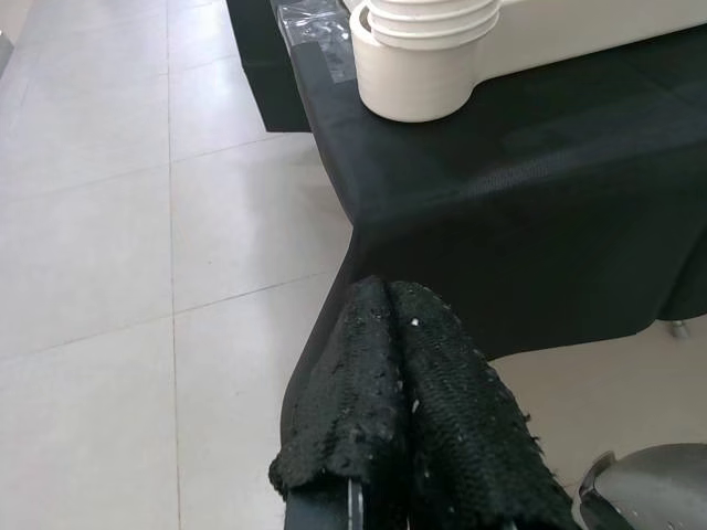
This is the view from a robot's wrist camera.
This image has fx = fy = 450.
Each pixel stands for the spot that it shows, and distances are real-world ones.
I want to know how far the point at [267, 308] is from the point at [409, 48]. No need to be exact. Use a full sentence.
Taking depth into account, the point at [267, 308] and the point at [409, 48] are 84 centimeters apart.

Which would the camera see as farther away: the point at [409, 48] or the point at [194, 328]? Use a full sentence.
Out of the point at [409, 48] and the point at [194, 328], the one further from the camera is the point at [194, 328].

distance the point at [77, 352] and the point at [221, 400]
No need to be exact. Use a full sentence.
Between the point at [77, 352] and the point at [221, 400], the distance is 35 centimeters.

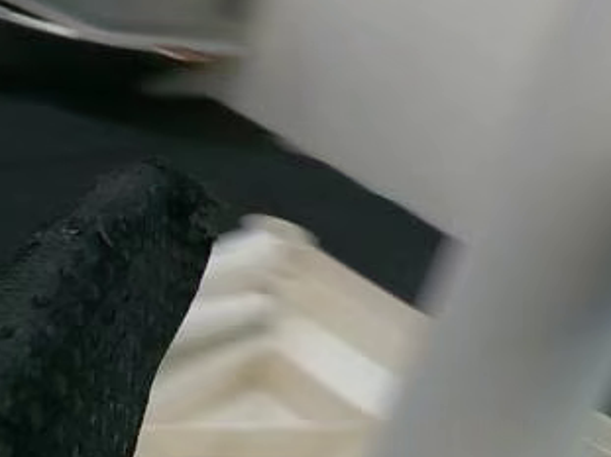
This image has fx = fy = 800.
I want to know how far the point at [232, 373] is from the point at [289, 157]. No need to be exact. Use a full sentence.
Taking depth into account, the point at [232, 373] and the point at [289, 157] are 45 centimeters apart.

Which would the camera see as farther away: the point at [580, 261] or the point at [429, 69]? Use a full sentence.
Out of the point at [580, 261] and the point at [429, 69], the one further from the camera is the point at [429, 69].

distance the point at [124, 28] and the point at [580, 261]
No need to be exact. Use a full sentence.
Between the point at [124, 28] and the point at [580, 261], the distance is 83 centimeters.

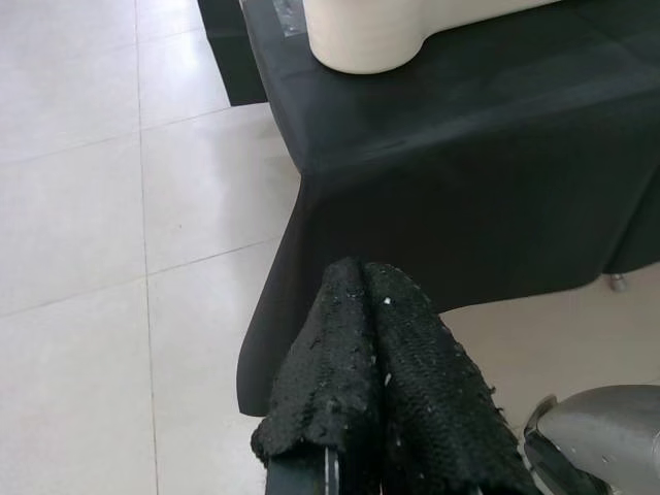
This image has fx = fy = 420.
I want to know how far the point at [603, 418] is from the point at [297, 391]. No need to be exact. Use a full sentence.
Taking depth into account, the point at [603, 418] and the point at [297, 391] are 36 centimeters apart.

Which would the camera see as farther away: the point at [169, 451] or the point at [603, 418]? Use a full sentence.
Out of the point at [169, 451] and the point at [603, 418], the one further from the camera is the point at [169, 451].

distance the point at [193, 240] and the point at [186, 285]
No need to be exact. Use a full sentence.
Between the point at [193, 240] and the point at [186, 285], the distance is 13 centimeters.

